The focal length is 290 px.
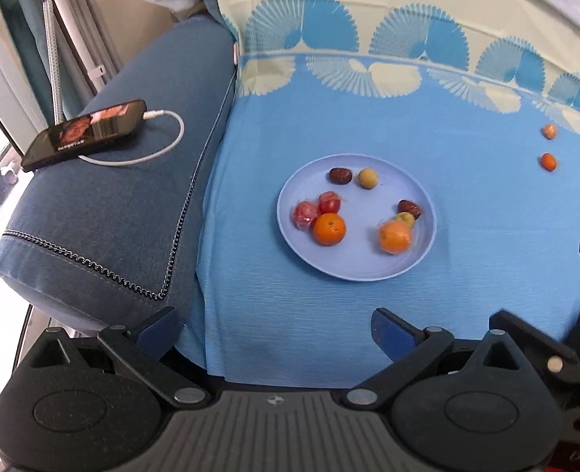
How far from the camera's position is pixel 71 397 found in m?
0.046

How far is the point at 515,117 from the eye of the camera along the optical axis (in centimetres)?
50.1

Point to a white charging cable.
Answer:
(163, 152)

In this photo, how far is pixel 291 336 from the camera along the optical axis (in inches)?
11.72

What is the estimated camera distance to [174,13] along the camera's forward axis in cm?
55.0

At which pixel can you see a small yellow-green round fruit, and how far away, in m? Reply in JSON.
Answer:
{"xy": [368, 178], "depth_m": 0.388}

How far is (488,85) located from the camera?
22.54 inches

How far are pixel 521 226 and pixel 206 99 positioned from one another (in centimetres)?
54.5

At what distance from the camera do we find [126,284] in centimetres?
23.0

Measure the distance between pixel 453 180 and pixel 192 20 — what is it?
0.676 m

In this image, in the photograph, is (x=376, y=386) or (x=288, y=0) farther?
(x=288, y=0)

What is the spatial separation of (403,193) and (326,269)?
16.3cm

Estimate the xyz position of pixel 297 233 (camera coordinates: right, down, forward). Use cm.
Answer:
(0.9, -0.3, 36.0)

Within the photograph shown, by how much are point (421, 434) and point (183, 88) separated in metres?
0.462

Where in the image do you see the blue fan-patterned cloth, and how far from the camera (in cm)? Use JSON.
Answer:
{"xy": [404, 113], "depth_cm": 51.1}

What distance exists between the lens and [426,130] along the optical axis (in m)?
0.478

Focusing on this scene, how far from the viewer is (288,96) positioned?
56.6 cm

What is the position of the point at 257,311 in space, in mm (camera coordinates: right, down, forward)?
(-35, 83, 313)

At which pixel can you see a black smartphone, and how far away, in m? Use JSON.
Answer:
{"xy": [85, 133], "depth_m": 0.254}

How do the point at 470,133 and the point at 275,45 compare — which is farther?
the point at 275,45

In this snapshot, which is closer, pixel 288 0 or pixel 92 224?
pixel 92 224
